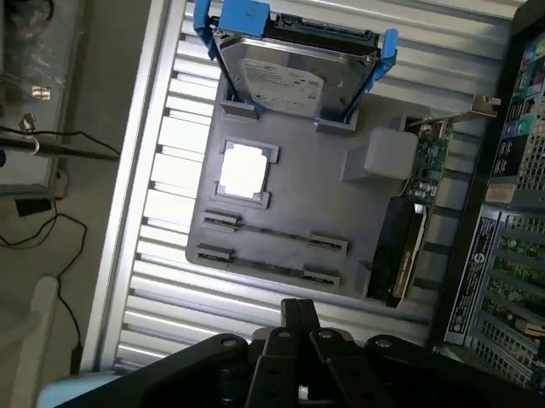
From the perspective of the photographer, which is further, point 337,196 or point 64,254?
point 64,254

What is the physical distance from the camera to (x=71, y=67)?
114.2cm

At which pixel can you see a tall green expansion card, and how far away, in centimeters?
(417, 204), 27.4 centimeters

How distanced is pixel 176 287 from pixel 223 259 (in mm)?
76

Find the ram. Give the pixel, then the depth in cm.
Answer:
(268, 266), 34.9 cm

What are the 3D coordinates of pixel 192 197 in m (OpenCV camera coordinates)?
(-0.085, -0.011, 0.360)

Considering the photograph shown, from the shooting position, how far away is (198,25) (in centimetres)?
18.7

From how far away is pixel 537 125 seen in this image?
27.6cm

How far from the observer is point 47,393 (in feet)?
1.081

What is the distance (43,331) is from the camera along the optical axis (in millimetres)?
1303

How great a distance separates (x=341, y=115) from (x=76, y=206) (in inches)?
50.43

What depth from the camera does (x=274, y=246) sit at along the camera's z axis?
0.347m

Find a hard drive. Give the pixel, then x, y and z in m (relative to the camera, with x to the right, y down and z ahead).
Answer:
(289, 76), at (0.013, -0.092, 0.235)

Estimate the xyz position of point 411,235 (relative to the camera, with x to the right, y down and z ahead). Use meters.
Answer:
(0.113, 0.023, 0.270)

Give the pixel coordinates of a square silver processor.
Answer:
[243, 170]

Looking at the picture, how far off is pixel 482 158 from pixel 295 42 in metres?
0.238

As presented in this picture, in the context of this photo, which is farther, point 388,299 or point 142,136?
point 142,136

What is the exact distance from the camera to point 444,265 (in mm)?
349

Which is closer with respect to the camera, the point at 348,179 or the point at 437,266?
the point at 348,179

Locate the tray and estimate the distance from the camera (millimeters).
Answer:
(324, 186), 343 millimeters

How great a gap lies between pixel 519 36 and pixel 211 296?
397mm

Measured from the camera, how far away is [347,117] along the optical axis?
0.310m
